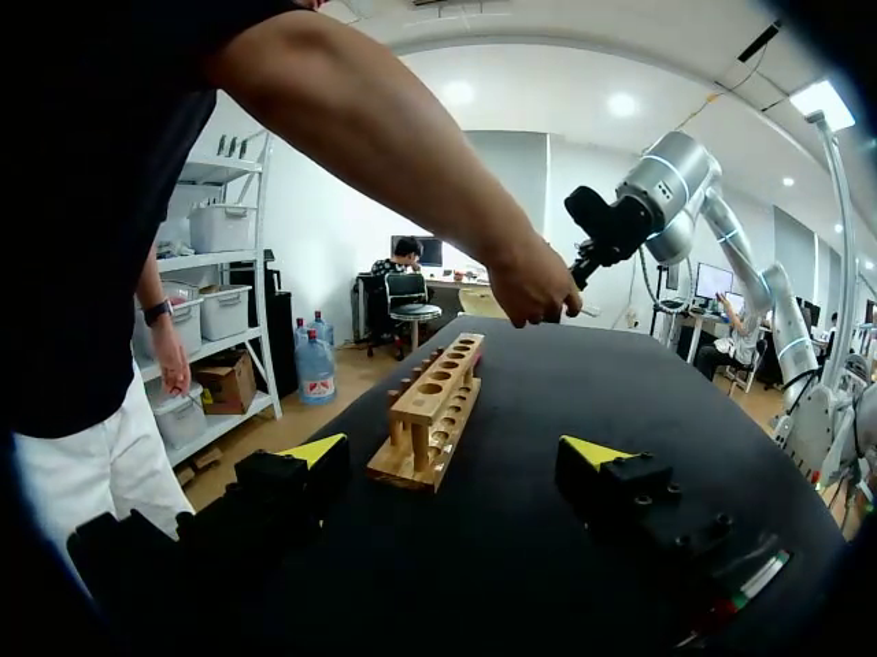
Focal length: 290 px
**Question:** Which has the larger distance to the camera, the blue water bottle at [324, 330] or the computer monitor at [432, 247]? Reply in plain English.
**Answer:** From the camera's viewpoint, the farther of the blue water bottle at [324, 330] and the computer monitor at [432, 247] is the computer monitor.

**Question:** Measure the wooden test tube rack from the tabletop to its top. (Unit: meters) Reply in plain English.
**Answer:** The wooden test tube rack rises 0.083 metres from the tabletop.

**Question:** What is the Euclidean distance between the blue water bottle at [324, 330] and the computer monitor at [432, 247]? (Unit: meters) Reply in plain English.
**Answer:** The 3D distance between the blue water bottle at [324, 330] and the computer monitor at [432, 247] comes to 1.286 metres.

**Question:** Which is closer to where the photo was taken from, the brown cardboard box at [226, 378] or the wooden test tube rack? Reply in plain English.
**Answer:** Looking at the brown cardboard box at [226, 378] and the wooden test tube rack, what sits nearer the lens is the wooden test tube rack.

